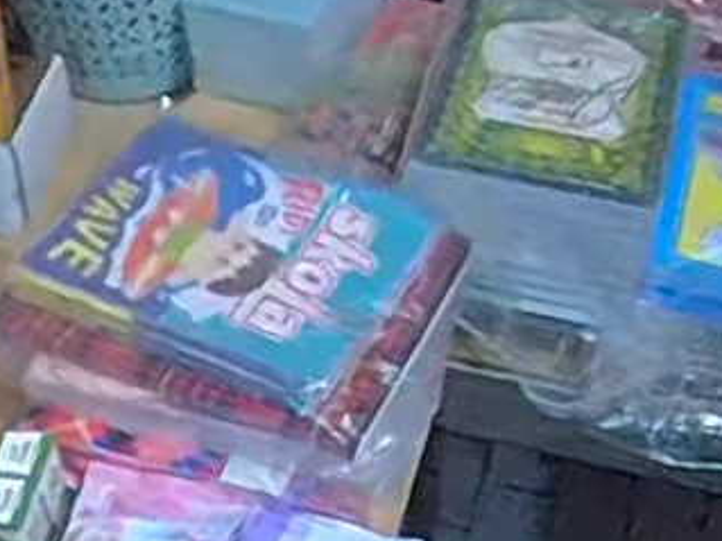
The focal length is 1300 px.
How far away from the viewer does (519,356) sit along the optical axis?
2.818 feet

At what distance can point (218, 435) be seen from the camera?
722mm

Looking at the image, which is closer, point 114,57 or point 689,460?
point 689,460

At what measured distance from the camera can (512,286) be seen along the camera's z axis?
82.8 cm

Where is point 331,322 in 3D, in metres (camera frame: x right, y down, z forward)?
(-0.017, 0.029, 0.728)

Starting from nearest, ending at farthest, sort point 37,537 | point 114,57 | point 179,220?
point 37,537 → point 179,220 → point 114,57

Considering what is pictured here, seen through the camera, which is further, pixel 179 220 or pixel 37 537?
pixel 179 220

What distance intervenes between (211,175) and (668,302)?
294 mm

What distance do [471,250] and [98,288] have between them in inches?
8.89

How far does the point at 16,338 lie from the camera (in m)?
0.753

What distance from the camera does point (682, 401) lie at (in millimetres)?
831

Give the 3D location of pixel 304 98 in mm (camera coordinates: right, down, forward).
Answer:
(-43, -128, 988)

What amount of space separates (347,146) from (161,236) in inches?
8.23

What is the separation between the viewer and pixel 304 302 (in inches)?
29.16

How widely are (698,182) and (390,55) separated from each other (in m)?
0.257

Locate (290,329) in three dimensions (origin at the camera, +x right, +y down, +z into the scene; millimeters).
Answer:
(-39, 33, 724)

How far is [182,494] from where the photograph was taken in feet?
2.394

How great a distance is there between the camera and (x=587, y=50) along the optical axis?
0.886m

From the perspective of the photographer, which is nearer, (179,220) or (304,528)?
(304,528)

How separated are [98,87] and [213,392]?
0.407 m

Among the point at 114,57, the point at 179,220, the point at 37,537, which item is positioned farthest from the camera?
the point at 114,57

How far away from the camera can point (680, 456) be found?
850mm

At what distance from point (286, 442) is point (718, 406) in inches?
11.51
